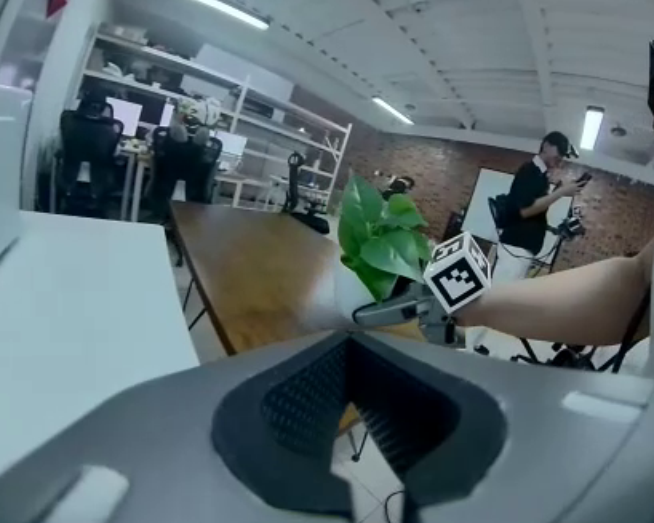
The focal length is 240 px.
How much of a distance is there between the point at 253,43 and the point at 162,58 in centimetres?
154.0

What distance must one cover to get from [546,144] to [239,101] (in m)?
3.295

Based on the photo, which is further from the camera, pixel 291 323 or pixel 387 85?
pixel 387 85

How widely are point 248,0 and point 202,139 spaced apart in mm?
2539

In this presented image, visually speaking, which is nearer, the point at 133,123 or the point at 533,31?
the point at 533,31

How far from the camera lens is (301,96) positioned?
4.079 m

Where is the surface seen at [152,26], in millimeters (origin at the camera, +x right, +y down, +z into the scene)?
(-2570, -3114, 2051)

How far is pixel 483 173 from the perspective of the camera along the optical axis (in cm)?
260.2

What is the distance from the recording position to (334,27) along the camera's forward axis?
228.8 centimetres

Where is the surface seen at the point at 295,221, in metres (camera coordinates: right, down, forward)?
(-0.160, -0.196, 1.196)

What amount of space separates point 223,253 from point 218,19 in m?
3.876

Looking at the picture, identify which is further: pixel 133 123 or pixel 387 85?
pixel 387 85

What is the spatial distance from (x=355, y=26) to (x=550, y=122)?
3.197 meters

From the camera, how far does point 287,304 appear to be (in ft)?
1.629

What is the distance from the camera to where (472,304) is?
295 mm

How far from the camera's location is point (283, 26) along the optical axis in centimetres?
250.3

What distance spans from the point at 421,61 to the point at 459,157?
2.221m

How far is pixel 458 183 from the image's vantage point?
4.091 metres

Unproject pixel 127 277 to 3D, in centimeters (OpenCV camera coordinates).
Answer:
(-32.9, 3.8, 35.1)

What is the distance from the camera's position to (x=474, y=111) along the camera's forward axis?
3.281 m

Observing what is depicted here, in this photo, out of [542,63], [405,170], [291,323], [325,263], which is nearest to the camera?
[291,323]

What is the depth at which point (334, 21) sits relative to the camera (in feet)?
7.040

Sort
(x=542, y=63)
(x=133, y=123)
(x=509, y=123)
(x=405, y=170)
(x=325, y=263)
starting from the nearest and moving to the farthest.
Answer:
(x=325, y=263) → (x=542, y=63) → (x=133, y=123) → (x=509, y=123) → (x=405, y=170)
